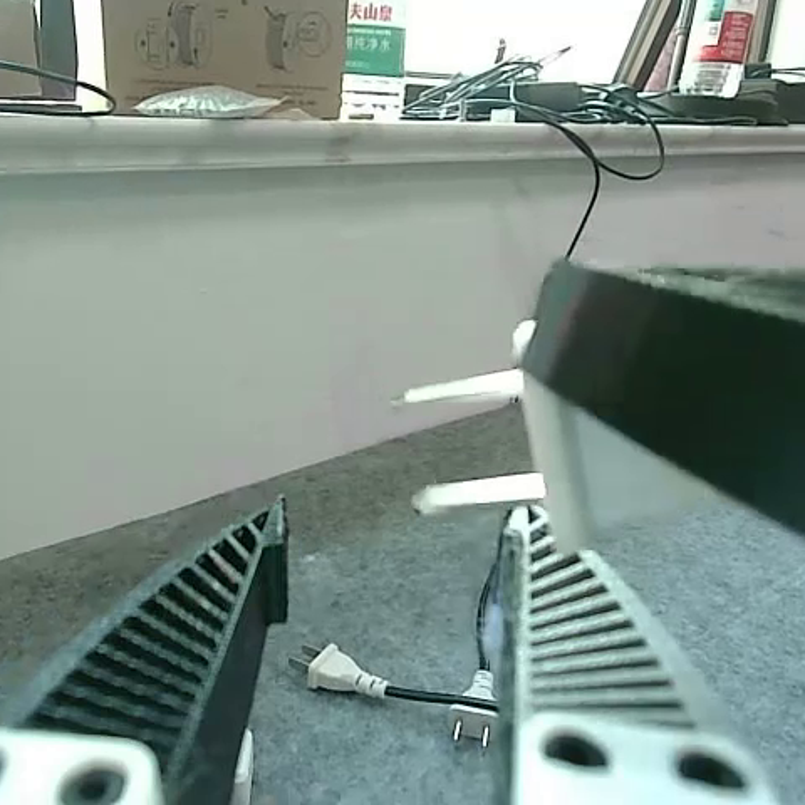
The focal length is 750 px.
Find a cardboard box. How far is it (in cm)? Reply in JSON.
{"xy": [225, 51], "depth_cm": 51.3}
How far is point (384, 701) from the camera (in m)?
0.39
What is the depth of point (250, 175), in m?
0.53
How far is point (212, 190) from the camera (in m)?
0.52
